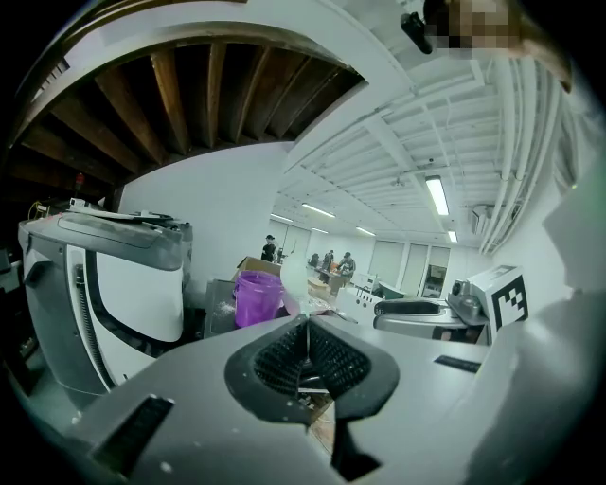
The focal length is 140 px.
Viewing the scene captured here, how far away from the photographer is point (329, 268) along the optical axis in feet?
16.413

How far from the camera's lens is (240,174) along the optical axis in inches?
58.86

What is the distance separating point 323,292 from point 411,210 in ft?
11.037

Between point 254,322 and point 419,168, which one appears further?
point 419,168

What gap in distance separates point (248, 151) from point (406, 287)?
6.124 m

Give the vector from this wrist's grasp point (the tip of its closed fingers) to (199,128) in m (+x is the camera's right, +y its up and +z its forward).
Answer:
(-0.933, 1.079, 0.769)

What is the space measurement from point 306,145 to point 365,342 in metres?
2.008

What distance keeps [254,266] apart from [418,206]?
3294 mm

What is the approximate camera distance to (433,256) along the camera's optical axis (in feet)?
13.848

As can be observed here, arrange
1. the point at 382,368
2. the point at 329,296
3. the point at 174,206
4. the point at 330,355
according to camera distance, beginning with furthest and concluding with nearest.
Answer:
1. the point at 329,296
2. the point at 174,206
3. the point at 330,355
4. the point at 382,368

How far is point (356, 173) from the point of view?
229.1cm

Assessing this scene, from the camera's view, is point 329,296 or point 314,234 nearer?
point 329,296

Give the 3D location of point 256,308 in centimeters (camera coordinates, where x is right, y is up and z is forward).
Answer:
(-14.5, -18.9, 39.5)

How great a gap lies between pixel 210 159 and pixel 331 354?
1.889 metres

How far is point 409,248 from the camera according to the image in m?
4.795

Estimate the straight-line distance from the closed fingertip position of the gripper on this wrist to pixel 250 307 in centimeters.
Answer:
35.6

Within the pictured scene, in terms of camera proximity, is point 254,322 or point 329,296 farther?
point 329,296

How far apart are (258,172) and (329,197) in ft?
7.710

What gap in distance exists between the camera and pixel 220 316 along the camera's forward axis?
421mm

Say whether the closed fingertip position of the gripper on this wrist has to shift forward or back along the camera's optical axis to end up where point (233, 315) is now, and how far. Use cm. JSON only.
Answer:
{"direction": "forward", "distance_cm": 34.6}

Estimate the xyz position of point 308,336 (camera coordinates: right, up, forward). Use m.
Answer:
(0.003, -0.072, 0.102)

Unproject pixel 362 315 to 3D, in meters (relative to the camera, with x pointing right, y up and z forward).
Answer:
(1.263, -1.567, 2.859)

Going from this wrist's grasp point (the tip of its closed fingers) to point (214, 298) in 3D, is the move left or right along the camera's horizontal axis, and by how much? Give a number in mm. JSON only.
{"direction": "left", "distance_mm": 388}

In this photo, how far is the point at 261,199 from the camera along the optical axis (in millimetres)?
1731

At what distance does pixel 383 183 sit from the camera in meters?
2.260

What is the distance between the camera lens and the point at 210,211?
140.4 centimetres

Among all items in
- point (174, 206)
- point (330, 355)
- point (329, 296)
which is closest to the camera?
point (330, 355)
